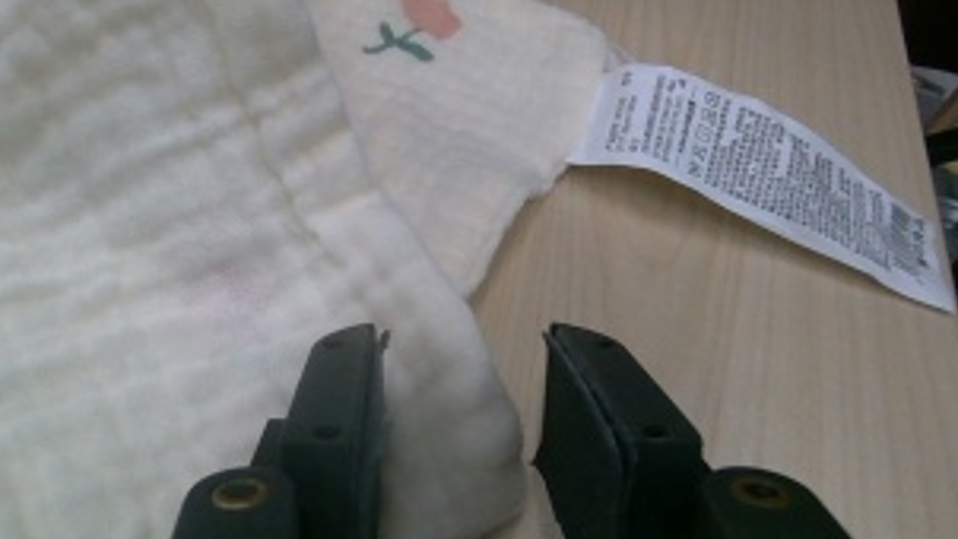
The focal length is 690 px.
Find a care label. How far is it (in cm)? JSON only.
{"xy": [674, 125], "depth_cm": 16.1}
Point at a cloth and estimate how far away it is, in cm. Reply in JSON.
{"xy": [61, 220], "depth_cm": 12.2}
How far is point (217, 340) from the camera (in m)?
0.105
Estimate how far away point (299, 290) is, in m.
0.107
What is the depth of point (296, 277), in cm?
10.8
